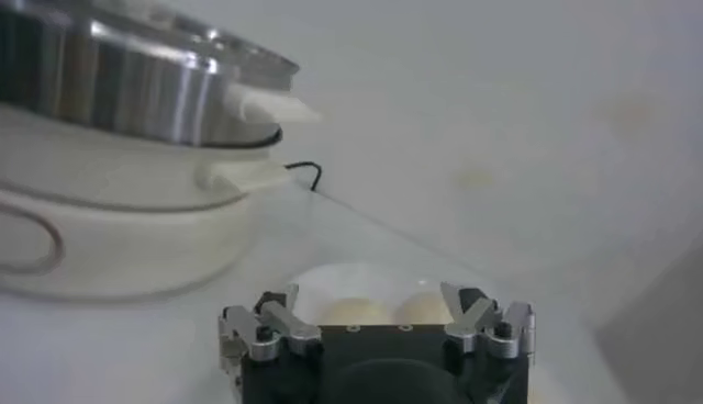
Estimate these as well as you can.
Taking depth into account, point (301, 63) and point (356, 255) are 36.7 centimeters apart.
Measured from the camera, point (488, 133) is 58.6 centimeters away.
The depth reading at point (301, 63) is 65.4 centimeters.
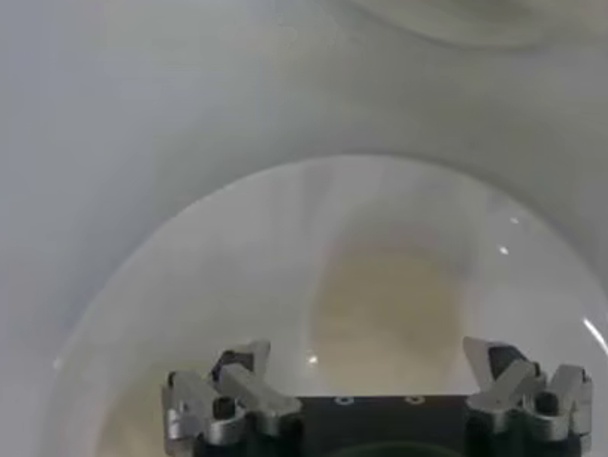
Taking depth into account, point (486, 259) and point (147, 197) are 18.0 centimeters apart.
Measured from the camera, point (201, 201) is 24.1 centimeters away.
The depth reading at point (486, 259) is 26.0 centimeters.
